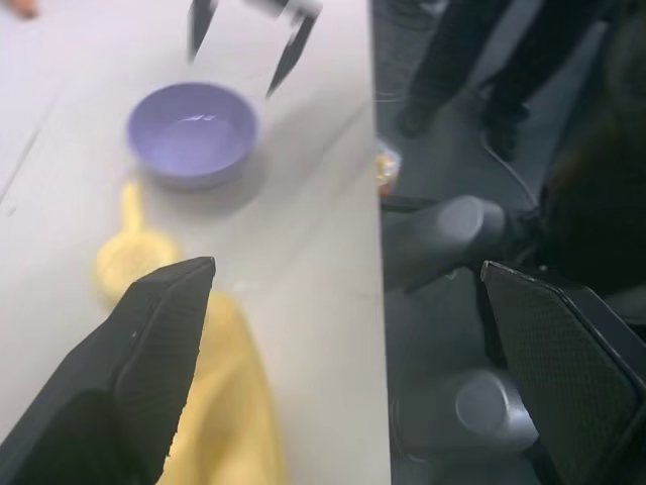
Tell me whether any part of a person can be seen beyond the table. Yes, someone's legs.
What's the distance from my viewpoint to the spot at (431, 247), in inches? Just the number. 21.3
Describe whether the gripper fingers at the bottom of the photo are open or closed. The gripper fingers are spread wide open.
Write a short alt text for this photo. A wrist-camera view of a pale tabletop holding a purple bowl and yellow items, with robot equipment nearby.
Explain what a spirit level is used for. A spirit level is used to check whether a surface is perfectly horizontal or vertical.
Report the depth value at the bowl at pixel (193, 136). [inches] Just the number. 17.1
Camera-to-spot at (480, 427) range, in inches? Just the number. 15.8
